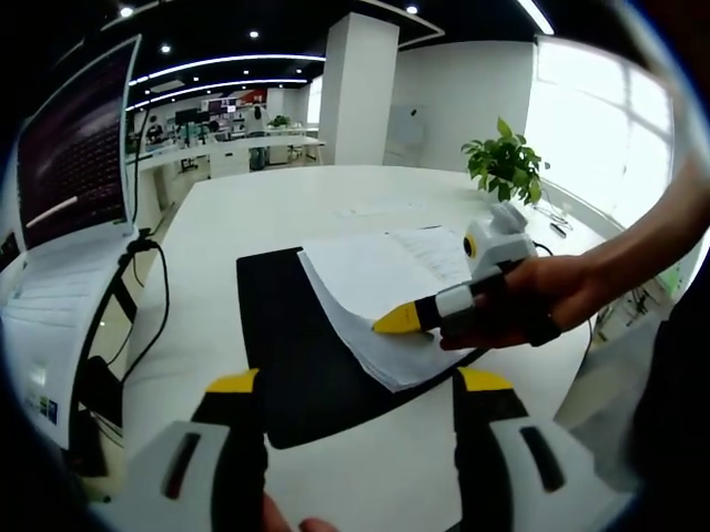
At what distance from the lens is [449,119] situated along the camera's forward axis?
245.2 cm

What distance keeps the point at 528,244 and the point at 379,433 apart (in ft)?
0.78

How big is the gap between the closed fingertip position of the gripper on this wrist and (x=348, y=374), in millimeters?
130

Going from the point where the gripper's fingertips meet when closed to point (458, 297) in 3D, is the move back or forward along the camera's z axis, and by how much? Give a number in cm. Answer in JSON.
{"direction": "forward", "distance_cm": 7.2}

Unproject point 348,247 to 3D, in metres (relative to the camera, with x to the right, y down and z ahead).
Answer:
(-0.018, -0.034, 0.436)

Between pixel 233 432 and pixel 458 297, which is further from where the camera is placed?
pixel 458 297

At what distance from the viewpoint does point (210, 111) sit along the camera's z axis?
10.529 feet

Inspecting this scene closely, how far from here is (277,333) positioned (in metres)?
0.27

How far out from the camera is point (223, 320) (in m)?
0.27

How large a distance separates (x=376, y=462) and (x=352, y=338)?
148 mm

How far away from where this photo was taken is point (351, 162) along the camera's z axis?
2.83 metres

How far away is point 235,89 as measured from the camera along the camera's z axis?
4.88 metres

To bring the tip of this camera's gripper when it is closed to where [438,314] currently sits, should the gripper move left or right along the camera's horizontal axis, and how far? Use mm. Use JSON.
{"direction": "right", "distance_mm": 68}

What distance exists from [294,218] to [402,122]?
3401mm

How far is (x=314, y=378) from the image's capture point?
223 mm

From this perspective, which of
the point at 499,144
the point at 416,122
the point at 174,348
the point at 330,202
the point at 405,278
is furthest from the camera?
the point at 416,122

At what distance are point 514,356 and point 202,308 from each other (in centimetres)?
44.4

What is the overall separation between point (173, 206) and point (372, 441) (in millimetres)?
3533

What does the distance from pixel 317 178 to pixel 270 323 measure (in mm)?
702

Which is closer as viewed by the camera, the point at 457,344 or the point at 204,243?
the point at 457,344

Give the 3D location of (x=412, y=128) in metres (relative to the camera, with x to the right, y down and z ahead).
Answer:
(0.795, -2.042, 2.968)

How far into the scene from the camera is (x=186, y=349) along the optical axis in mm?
217

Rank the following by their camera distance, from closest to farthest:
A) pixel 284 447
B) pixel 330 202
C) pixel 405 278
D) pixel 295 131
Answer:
pixel 284 447 < pixel 405 278 < pixel 330 202 < pixel 295 131

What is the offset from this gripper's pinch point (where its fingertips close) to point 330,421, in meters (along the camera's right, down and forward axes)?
(-0.030, 0.089, 0.070)

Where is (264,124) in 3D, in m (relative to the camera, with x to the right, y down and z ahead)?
(-1.757, -2.653, 3.557)

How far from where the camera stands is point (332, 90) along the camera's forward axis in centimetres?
233.4

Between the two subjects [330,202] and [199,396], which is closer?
[199,396]
